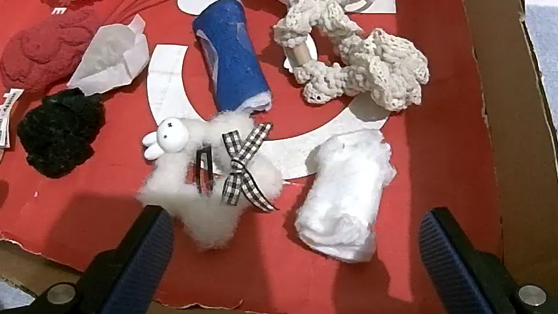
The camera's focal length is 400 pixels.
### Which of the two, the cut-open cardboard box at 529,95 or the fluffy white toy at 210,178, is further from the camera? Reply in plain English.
From the camera's viewpoint, the farther of the cut-open cardboard box at 529,95 and the fluffy white toy at 210,178 is the fluffy white toy.

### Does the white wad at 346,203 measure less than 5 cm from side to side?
yep

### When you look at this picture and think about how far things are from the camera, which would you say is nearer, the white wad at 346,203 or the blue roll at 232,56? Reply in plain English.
Between the white wad at 346,203 and the blue roll at 232,56, the one more in the foreground is the white wad.

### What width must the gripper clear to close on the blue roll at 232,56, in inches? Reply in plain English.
The blue roll at 232,56 measures 1.0 in across.

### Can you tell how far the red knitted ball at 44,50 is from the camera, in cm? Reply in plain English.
The red knitted ball at 44,50 is at a depth of 19.2 cm.

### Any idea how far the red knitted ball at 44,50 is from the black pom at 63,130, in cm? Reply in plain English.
Going straight from the red knitted ball at 44,50 to the black pom at 63,130 covers 5.8 cm.

